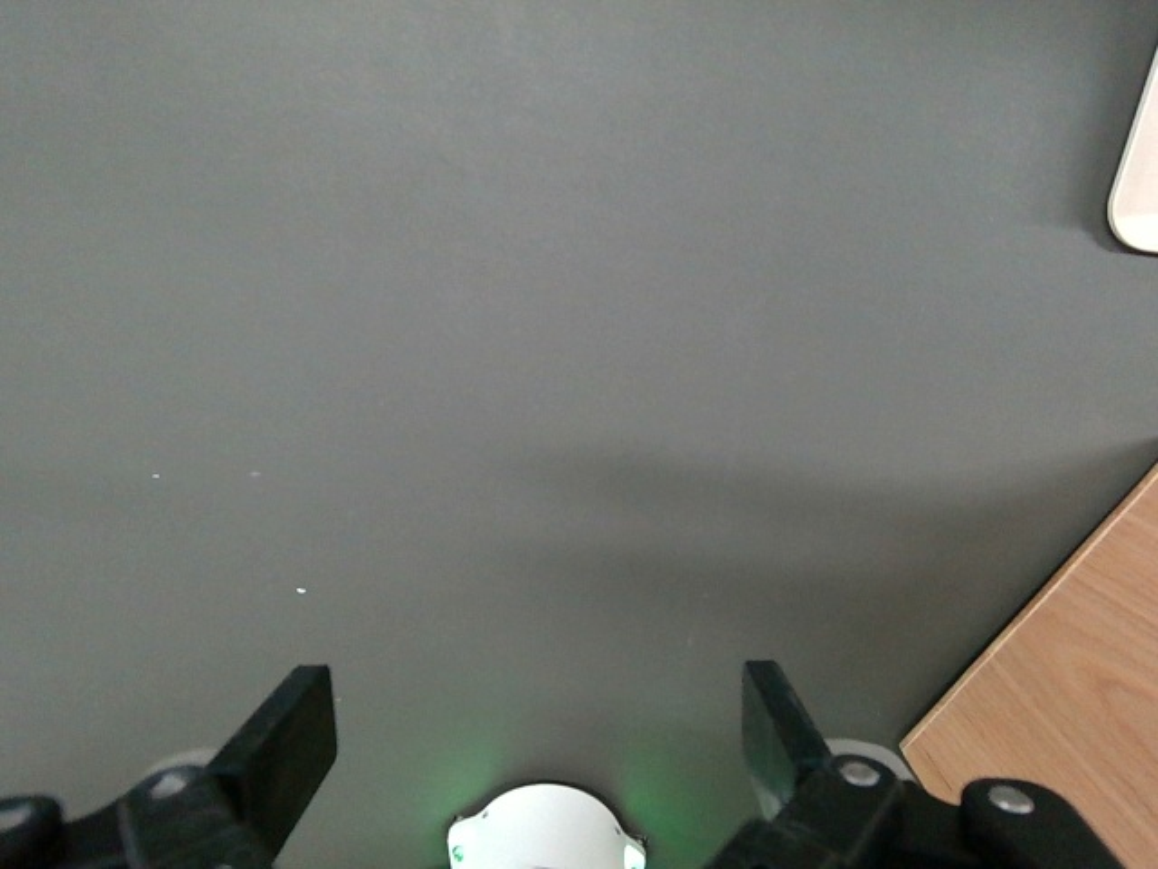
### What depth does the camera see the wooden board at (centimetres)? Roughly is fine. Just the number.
51

